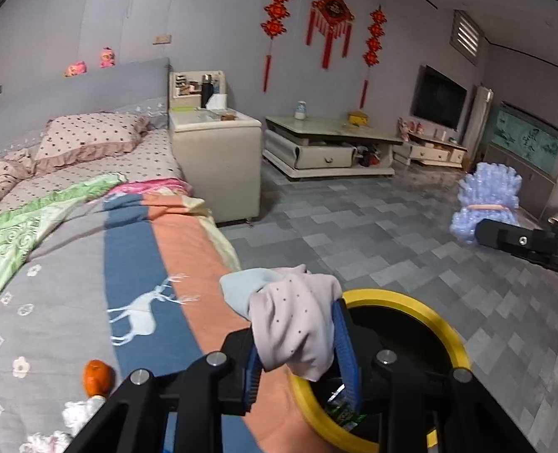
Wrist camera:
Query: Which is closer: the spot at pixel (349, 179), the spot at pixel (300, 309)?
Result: spot at pixel (300, 309)
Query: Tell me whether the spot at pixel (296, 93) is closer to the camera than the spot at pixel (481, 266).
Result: no
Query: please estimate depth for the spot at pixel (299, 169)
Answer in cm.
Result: 210
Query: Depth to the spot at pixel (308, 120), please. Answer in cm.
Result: 240
